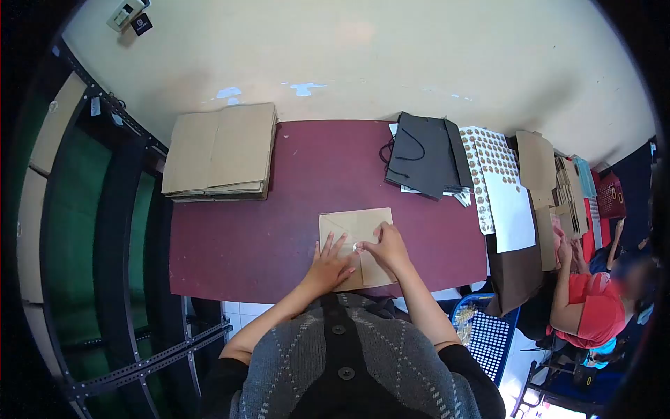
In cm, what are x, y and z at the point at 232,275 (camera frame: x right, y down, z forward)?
(-34.1, 20.1, 60.4)

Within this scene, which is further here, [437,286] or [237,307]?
[237,307]

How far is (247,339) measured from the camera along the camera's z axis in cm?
34.0

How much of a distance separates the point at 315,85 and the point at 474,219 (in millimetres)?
737

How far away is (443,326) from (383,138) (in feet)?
2.14

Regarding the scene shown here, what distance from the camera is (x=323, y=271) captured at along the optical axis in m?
0.50

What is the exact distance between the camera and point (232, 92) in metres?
0.55

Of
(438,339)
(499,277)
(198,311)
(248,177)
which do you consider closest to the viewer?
(438,339)

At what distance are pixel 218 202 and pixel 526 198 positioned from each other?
1.29 m

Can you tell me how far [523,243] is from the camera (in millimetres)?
638

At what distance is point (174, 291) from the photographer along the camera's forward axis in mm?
551

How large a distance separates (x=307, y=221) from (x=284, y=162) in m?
0.23

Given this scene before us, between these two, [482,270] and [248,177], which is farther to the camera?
[482,270]

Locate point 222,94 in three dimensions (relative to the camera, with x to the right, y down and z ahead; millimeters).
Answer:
(-387, -392, 554)

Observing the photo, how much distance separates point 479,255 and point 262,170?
2.619 ft

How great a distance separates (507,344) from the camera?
59.3cm

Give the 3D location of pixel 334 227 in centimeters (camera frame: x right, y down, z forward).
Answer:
(-1.1, 3.9, 55.5)

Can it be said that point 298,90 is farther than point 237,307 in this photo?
No

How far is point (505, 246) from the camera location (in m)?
0.62

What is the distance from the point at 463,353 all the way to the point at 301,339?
321mm

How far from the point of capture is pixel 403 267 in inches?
17.03

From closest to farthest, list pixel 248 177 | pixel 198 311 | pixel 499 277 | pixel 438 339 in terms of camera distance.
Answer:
pixel 438 339
pixel 248 177
pixel 499 277
pixel 198 311

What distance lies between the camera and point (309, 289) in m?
0.47
